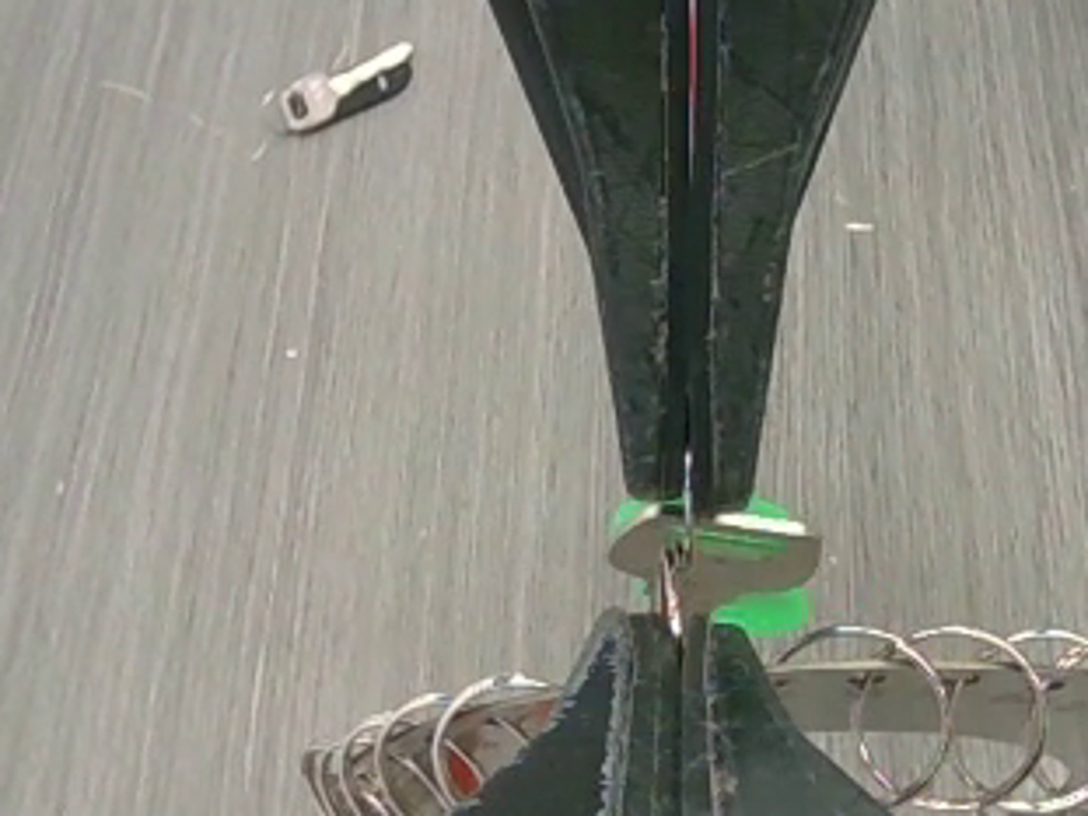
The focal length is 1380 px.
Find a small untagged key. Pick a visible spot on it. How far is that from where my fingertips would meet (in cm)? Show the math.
Where the fingertips would meet: pixel (675, 645), depth ≈ 14.9 cm
Small untagged key: pixel (327, 99), depth ≈ 50.4 cm
Forward = object depth - fingertip depth = 50.4 - 14.9 = 35.5 cm
Right of the fingertips ≈ -13.6 cm
Down from the fingertips ≈ -15.7 cm
Total distance = sqrt(forward^2 + right^2 + down^2) = sqrt(35.5^2 + (-13.6)^2 + (-15.7)^2) = 41.1 cm
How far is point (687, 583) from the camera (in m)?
0.150
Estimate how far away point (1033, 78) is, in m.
0.433
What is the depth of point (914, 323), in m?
0.405
